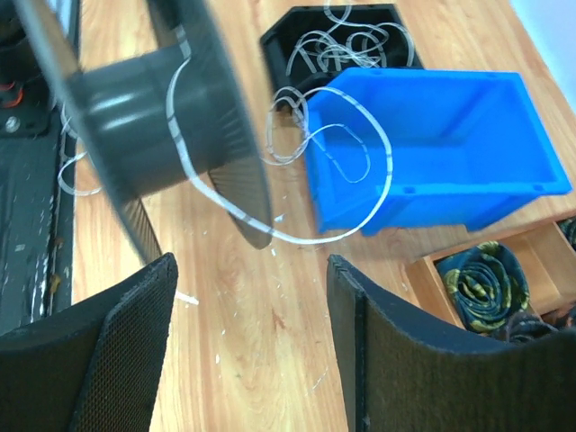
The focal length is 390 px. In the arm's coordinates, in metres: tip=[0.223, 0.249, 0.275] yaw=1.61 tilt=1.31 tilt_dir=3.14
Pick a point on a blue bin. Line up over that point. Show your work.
Blue bin: pixel (477, 164)
Spot straight below the gripper: (223, 346)
Error right in the picture ≈ 0.311 m
Error up in the picture ≈ 0.223 m
Picture right, in the arm's axes = (cos(yaw), sin(yaw)) = (cos(1.61), sin(1.61)) = (-0.039, 0.999)
Picture up, in the arm's axes = (-sin(yaw), cos(yaw)) = (-0.999, -0.039)
Move = error right × picture right + error up × picture up = 0.311 × (-0.039, 0.999) + 0.223 × (-0.999, -0.039) = (-0.235, 0.302) m
New position = tip + move = (0.223, 0.249) + (-0.235, 0.302) = (-0.012, 0.551) m
Length of the move = √((-0.235)² + 0.302²) = 0.383 m
Lined up already (within 0.02 m)? 0.383 ≥ 0.02, so no
